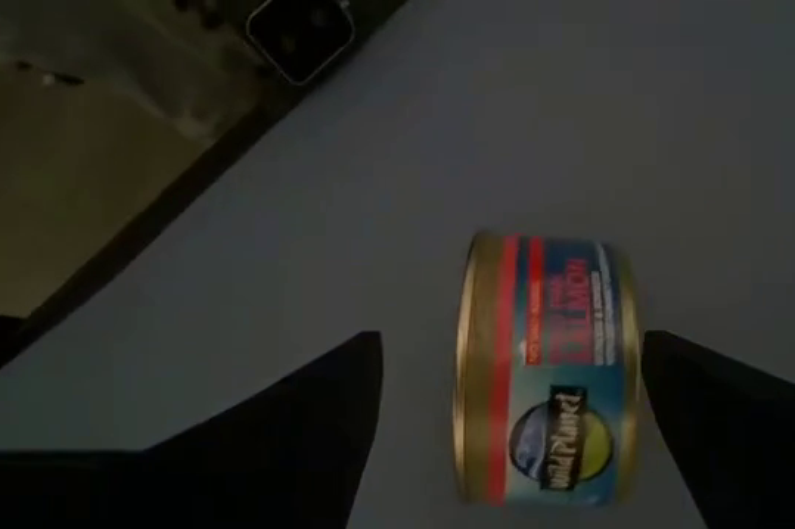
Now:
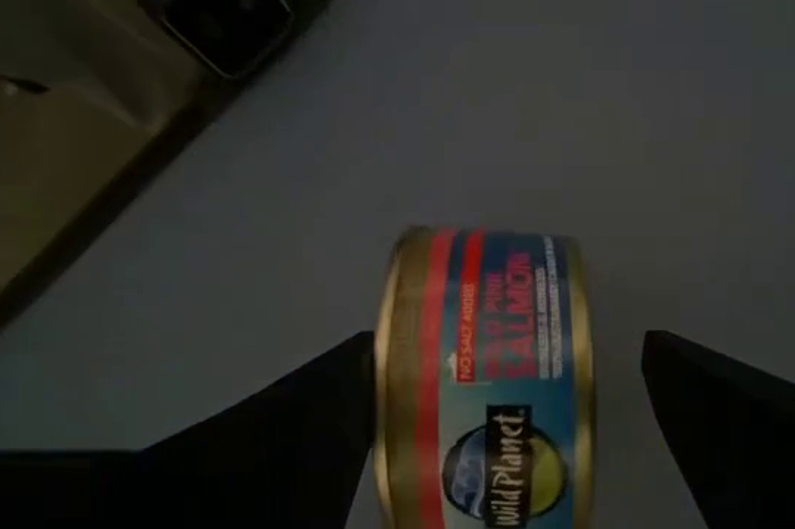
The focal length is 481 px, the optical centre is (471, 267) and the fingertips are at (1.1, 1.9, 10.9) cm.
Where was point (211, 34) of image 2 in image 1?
[286, 48]
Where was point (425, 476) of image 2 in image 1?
[494, 442]
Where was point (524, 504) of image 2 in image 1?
[575, 470]
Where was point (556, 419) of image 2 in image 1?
[607, 399]
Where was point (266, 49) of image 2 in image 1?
[332, 58]
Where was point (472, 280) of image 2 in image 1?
[537, 280]
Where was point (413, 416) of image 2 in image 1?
[488, 391]
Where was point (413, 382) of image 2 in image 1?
[489, 363]
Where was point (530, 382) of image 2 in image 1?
[586, 367]
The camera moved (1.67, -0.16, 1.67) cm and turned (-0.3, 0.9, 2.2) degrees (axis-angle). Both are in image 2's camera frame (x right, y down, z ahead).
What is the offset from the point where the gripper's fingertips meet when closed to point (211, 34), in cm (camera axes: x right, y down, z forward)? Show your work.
Same point in image 1: (286, 48)
Lens distortion: small
With the camera's turn undone = (286, 48) rotated by (0.3, -0.9, -2.2) degrees = (268, 51)
Shift in x = 268 − 211 = 57 px
Pixels from centre = 268 − 471 = -203 px
Depth = (focal length × move right − pixels from centre × move ahead) ÷ shift = (481 × 1.67 − (-203) × 1.67) ÷ 57 = (803.27 − (-339.01)) ÷ 57 = 1142.28 ÷ 57 = 20.0 cm
Right of the camera ≈ -11.0 cm
Down from the camera ≈ -9.8 cm
From the fingertips = (right, down, depth) − fingertips = (-11.0, -9.8, 20.0) − (1.1, 1.9, 10.9) = (-12.1, -11.7, 9.1) cm
Between the fingers? no
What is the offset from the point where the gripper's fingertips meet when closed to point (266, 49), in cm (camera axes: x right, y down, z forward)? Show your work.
Same point in image 1: (332, 58)
Lens distortion: small
With the camera's turn undone = (332, 58) rotated by (0.3, -0.9, -2.2) degrees = (315, 60)
Shift in x = 315 − 266 = 49 px
Pixels from centre = 315 − 471 = -156 px
Depth = (focal length × move right − pixels from centre × move ahead) ÷ shift = (481 × 1.67 − (-156) × 1.67) ÷ 49 = (803.27 − (-260.52)) ÷ 49 = 1063.79 ÷ 49 = 21.7 cm
Right of the camera = (x − centre x) × depth ÷ focal length = (266 − 471) × 21.7 ÷ 481 = -9.2 cm
Down from the camera = (y − centre y) × depth ÷ focal length = (49 − 267) × 21.7 ÷ 481 = -9.8 cm
From the fingertips = (right, down, depth) − fingertips = (-9.2, -9.8, 21.7) − (1.1, 1.9, 10.9) = (-10.3, -11.7, 10.8) cm
Between the fingers? no
